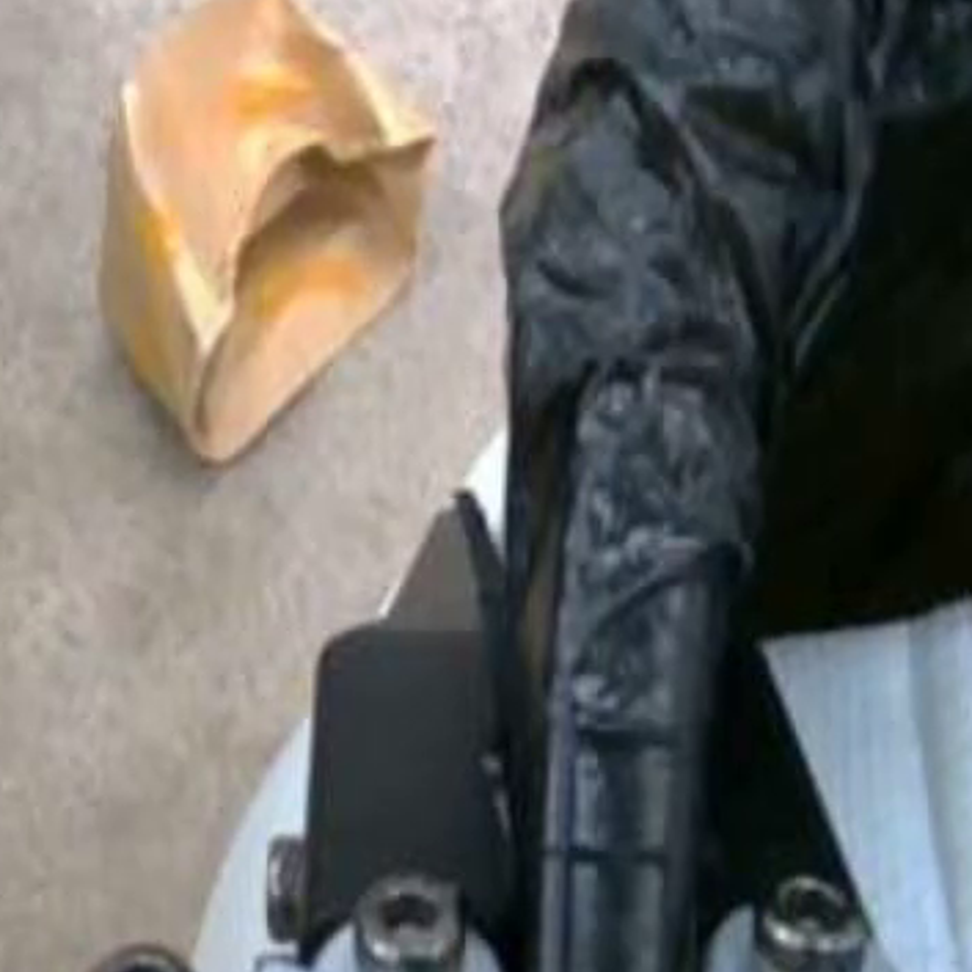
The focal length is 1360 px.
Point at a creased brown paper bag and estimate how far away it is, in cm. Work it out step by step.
Position in the image: (265, 177)
Edge pixels: (126, 83), (354, 334)
Size in pixels = √((354 − 126)² + (334 − 83)²) = 339 px
True size ≈ 13.9 cm
Distance = focal length × true size ÷ size in pixels = 1360 × 13.9 ÷ 339 = 55.8 cm
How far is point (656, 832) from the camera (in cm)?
9.7
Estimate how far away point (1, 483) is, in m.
0.54
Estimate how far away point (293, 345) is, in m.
0.60
